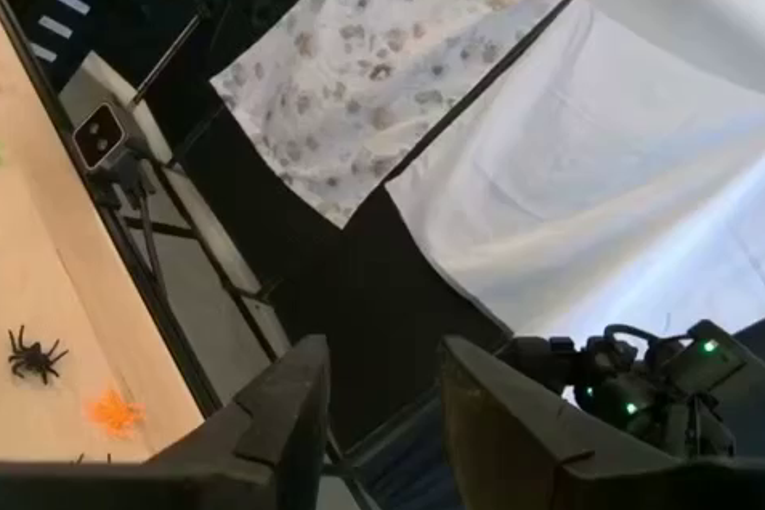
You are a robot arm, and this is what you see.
- Is the orange spider @ [111, 412] lost if only the right half of the frame is kept?
1. no
2. yes
- 2
- When adding a border on one side to centre the orange spider @ [111, 412], which side is left without a border, left or right?
1. left
2. right
- 2
